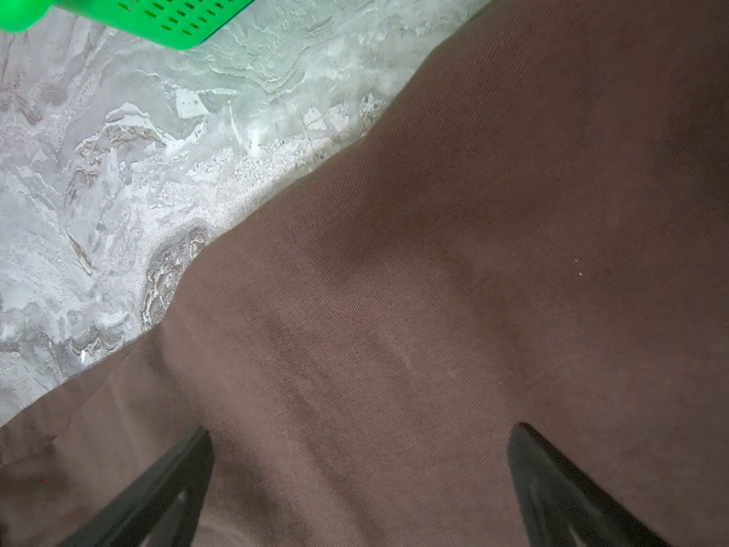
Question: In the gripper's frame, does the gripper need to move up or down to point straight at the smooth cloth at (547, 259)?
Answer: Up.

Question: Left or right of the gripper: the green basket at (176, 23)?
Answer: Left.

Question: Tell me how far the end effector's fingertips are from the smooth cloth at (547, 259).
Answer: About 11.3 cm.

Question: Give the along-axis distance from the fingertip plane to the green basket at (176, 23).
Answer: About 16.7 cm.

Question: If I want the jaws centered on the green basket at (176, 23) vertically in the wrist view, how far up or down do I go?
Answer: Up by 12.8 cm.

